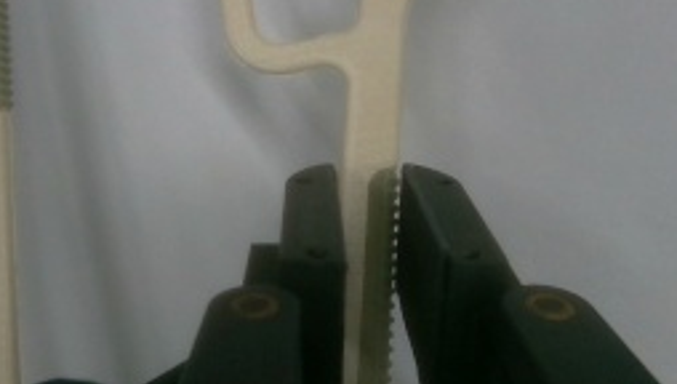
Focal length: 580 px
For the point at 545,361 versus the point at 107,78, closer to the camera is the point at 545,361.
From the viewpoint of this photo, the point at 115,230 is 135 millimeters away.
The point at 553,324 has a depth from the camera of 66 millimeters.
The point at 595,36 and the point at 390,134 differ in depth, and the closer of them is the point at 390,134.
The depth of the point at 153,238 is 136 millimeters.
